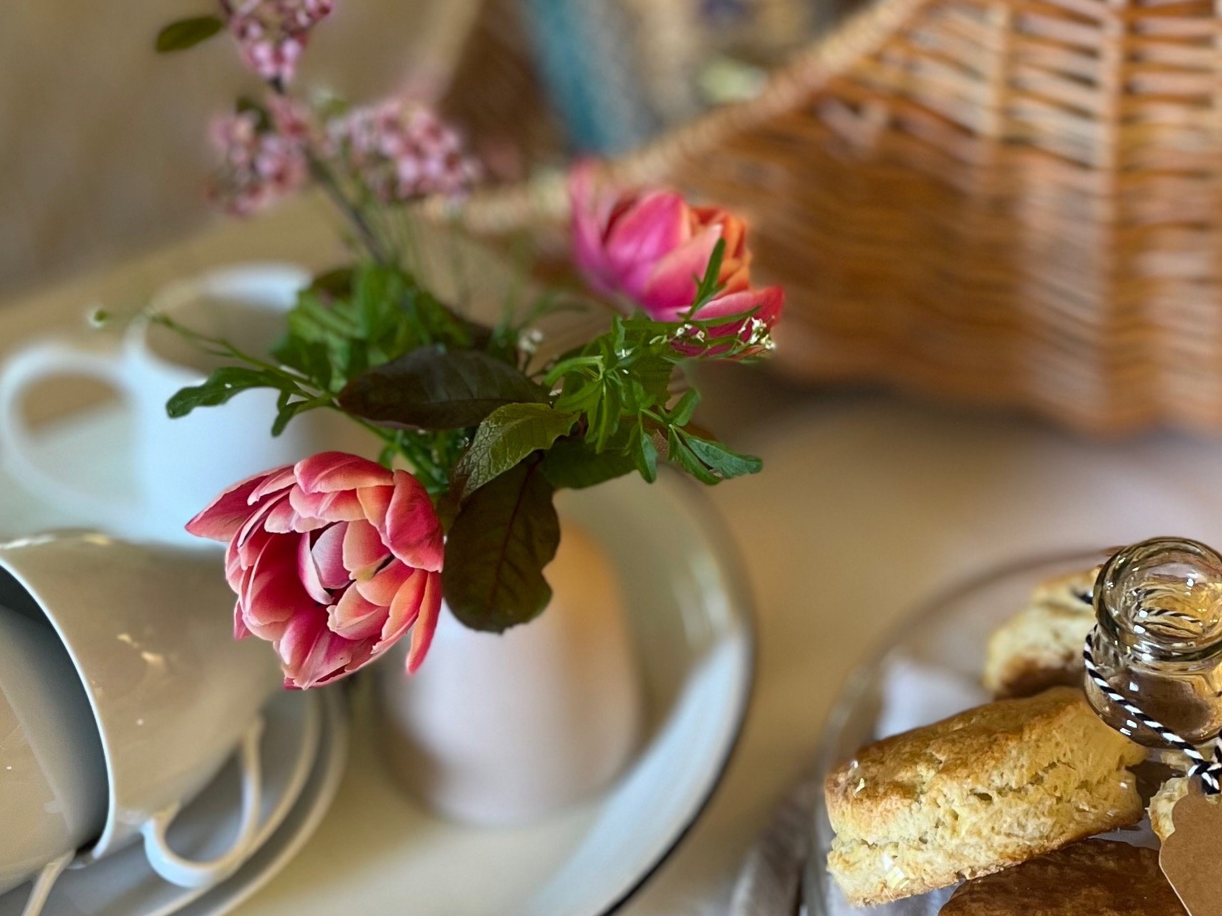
How far away does pixel 897,547 sit from the point where this was shot?

0.72 m

Can you tell how far pixel 178,451 is from the camera?

0.64 m

How far does the camera sit from the white plate at 234,885?

0.59 m

Who's closer to the camera, the white mug at 147,387 or the floral arrangement?

The floral arrangement

